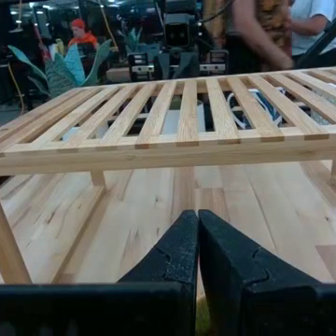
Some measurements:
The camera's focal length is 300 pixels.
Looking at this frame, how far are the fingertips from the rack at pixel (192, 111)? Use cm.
16.6cm.
